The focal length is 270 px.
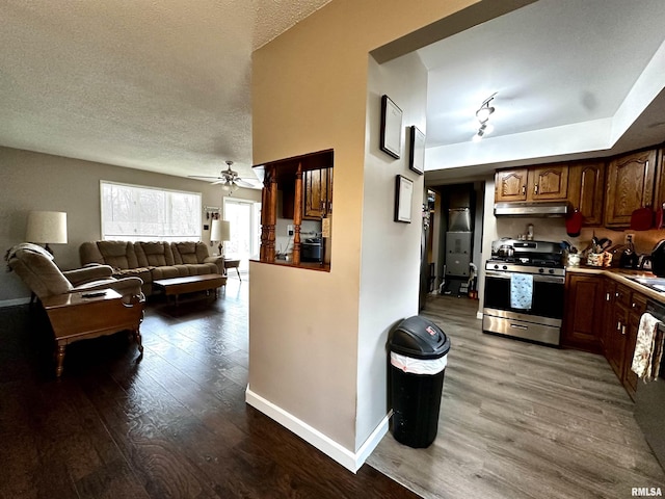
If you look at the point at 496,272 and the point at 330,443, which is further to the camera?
the point at 496,272

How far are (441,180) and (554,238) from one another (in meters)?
1.83

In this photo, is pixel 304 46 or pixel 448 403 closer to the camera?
pixel 304 46

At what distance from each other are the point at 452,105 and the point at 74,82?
3.46 metres

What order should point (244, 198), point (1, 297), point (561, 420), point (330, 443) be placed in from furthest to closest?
1. point (244, 198)
2. point (1, 297)
3. point (561, 420)
4. point (330, 443)

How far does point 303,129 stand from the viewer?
1607 millimetres

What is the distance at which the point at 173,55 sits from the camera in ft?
6.46

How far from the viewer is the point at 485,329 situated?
3533 mm

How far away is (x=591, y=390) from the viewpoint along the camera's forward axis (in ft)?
7.39

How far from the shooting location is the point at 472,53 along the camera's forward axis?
1.83m

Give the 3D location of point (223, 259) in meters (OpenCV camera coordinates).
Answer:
(-2.46, 0.22, 6.05)

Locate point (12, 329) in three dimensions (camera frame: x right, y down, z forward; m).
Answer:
(-3.98, 0.99, 3.33)

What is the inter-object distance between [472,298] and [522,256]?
199cm

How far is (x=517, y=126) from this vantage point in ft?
10.1

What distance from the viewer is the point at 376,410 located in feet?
5.39

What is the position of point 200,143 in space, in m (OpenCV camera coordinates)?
(-1.96, -1.56, 3.95)

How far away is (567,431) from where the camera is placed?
5.76 ft

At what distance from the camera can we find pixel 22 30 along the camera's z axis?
5.73ft

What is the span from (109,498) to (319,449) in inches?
40.3

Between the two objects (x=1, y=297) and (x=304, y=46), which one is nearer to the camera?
(x=304, y=46)

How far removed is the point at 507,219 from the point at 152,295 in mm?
6296

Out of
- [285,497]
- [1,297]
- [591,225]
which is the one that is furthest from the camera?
[1,297]

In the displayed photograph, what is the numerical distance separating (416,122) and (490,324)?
113 inches
